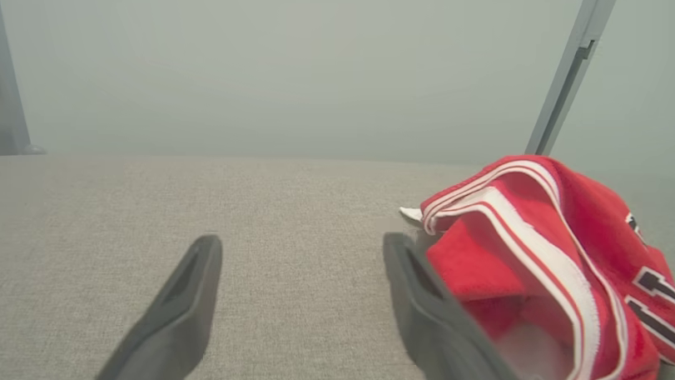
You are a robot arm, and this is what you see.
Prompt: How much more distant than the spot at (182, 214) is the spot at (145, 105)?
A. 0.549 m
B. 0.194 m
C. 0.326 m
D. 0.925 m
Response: C. 0.326 m

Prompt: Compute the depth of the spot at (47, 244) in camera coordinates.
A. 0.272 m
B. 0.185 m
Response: A. 0.272 m

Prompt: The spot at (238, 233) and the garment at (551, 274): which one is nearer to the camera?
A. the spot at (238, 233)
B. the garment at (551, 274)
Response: B. the garment at (551, 274)

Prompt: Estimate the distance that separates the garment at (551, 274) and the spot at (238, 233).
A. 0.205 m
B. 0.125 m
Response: A. 0.205 m

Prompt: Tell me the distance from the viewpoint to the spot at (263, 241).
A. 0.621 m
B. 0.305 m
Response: B. 0.305 m

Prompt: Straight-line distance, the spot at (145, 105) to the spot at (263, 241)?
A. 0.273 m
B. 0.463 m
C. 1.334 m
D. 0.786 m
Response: B. 0.463 m

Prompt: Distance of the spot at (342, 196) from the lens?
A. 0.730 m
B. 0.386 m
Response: B. 0.386 m

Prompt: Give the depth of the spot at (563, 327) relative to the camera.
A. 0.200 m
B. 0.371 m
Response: A. 0.200 m

